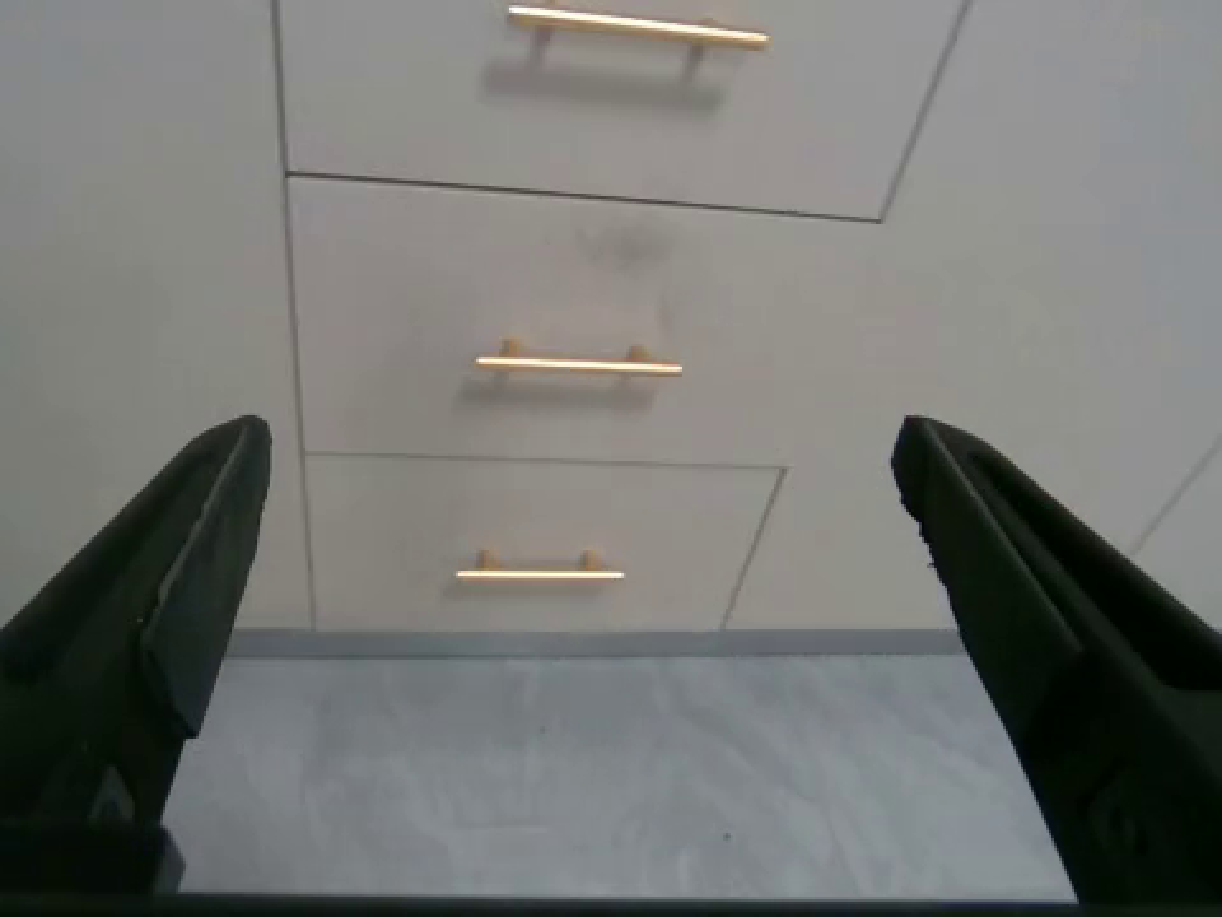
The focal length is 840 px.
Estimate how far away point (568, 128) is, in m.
0.54
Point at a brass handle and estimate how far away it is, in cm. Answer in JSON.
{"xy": [510, 360], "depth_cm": 63.6}
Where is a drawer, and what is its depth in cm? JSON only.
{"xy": [454, 98], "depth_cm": 51.8}
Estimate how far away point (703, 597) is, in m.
0.89
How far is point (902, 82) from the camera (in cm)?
54.4
